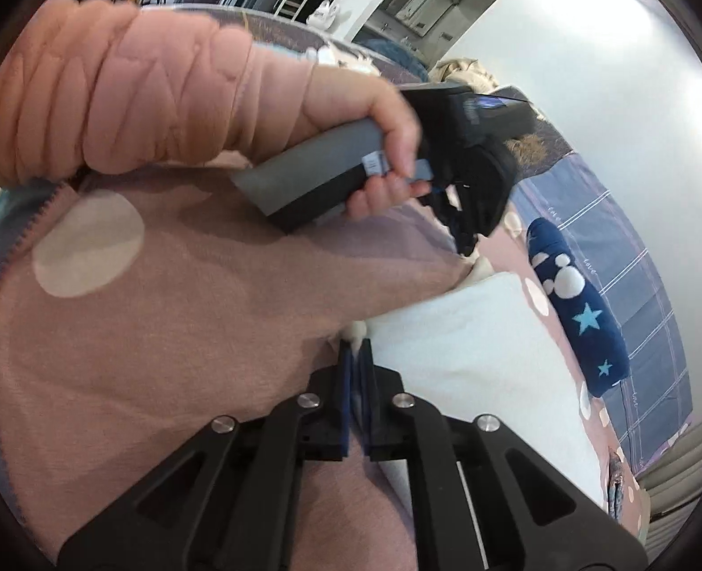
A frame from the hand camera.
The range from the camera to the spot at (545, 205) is 838 mm.
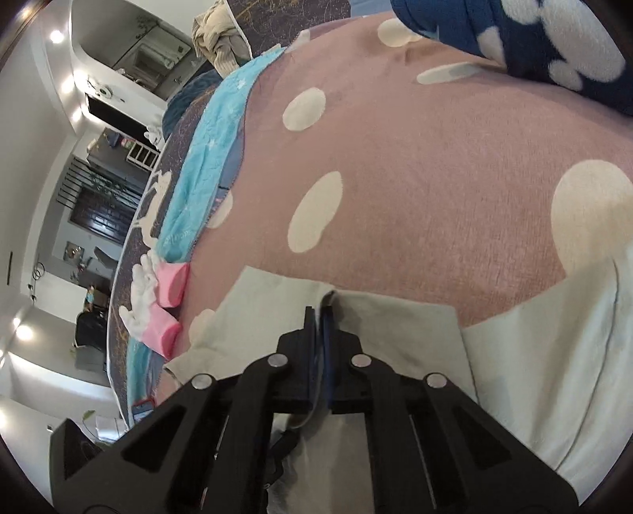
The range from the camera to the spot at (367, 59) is 246 mm.
